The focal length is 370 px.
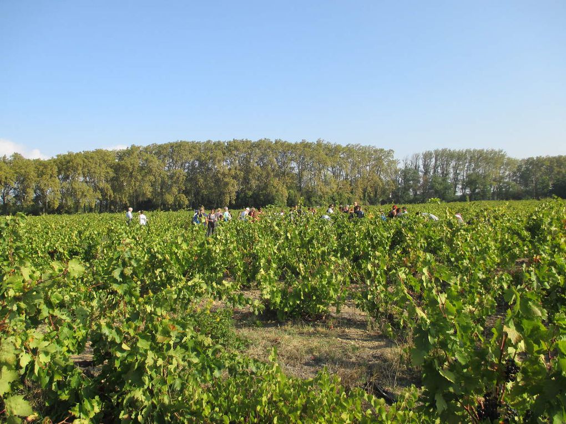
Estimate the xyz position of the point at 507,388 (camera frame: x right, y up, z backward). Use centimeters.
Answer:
(123, -97, -202)

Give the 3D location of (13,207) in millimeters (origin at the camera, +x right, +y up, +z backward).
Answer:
(-33909, 559, -46344)

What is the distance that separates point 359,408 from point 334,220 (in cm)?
906

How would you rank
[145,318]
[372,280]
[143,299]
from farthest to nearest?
[372,280] → [143,299] → [145,318]

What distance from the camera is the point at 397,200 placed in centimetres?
6625

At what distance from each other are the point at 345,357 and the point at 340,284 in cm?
153

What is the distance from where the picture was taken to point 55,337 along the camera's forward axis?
301cm

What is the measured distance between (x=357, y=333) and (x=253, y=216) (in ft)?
29.6

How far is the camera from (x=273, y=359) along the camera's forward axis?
259cm

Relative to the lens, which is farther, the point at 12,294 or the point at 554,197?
the point at 554,197

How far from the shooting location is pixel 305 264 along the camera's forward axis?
22.1 ft

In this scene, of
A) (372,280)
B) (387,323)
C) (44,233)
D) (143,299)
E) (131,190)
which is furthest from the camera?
(131,190)

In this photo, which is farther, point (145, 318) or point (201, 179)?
point (201, 179)

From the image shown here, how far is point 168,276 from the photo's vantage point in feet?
16.7

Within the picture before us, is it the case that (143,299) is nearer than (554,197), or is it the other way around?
(143,299)

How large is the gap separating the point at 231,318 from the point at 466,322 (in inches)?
157

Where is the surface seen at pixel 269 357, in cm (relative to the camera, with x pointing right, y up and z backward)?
(-9, -97, -244)

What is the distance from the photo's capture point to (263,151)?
181ft

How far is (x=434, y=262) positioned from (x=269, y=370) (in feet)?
4.67

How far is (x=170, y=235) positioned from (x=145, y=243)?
7.46 ft

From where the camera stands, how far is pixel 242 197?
52.8 meters

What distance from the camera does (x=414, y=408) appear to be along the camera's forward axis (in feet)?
8.61

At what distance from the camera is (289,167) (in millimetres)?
55562
